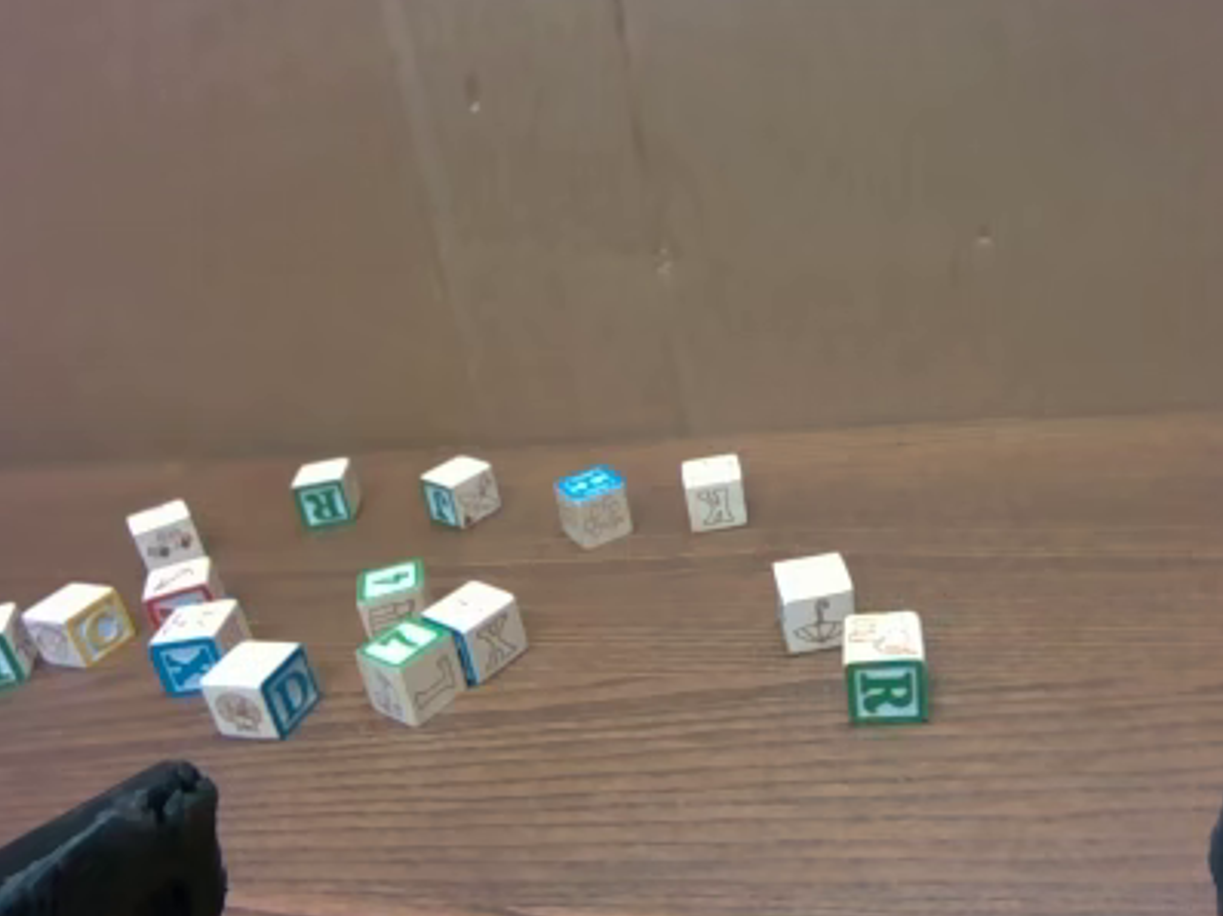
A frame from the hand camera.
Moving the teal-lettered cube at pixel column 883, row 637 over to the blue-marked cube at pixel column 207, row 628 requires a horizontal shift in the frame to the left.
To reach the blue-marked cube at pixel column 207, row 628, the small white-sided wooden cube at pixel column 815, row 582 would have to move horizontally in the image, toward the left.
